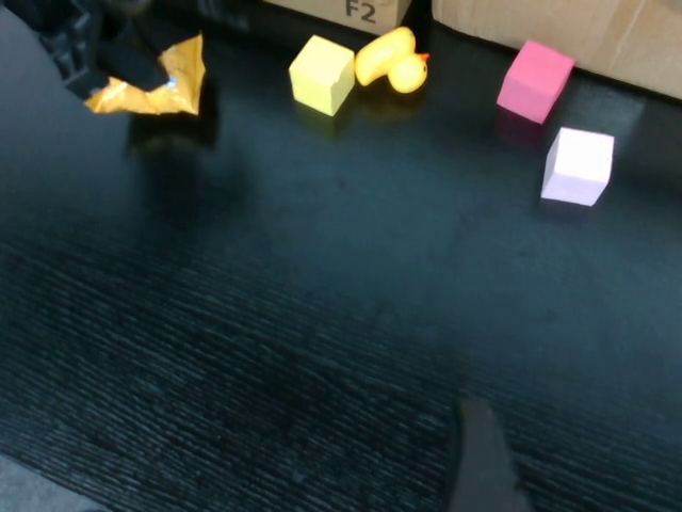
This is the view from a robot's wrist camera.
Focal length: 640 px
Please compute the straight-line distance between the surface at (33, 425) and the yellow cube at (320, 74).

I get 31 centimetres.

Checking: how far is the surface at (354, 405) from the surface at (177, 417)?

I'd say 11 centimetres.

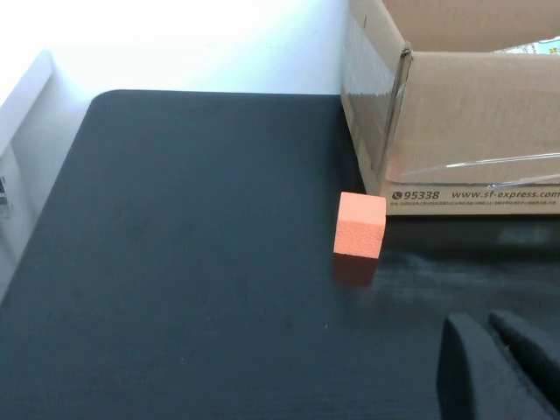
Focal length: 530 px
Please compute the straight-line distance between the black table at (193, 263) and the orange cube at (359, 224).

I get 13 centimetres.

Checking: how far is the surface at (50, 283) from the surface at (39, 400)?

I'd say 10 centimetres.

